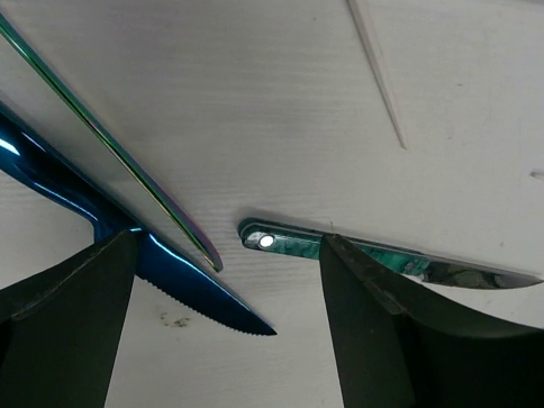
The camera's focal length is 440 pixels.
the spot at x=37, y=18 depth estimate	12 centimeters
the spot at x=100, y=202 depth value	16 centimeters
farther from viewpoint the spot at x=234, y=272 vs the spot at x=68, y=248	the spot at x=234, y=272
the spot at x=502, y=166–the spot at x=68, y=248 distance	21 centimeters
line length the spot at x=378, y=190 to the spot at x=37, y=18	16 centimeters
